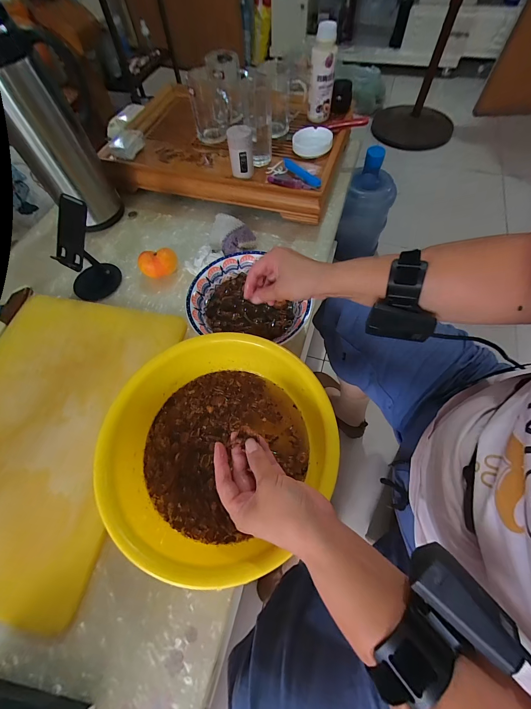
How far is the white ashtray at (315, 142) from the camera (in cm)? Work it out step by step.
Endpoints: (291, 142), (333, 142)
Real span ≈ 9.4 cm
Span in pixels = 333 - 291 = 42 px
Focal length ≈ 280 px
Distance = focal length · real span / span in pixels = 280 · 9.4 / 42 = 62.7 cm
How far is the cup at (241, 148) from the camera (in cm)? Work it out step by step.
Endpoints: (238, 124), (242, 179)
Real span ≈ 11.3 cm
Span in pixels = √((242 - 238)² + (179 - 124)²) = 55 px
Distance = focal length · real span / span in pixels = 280 · 11.3 / 55 = 57.5 cm
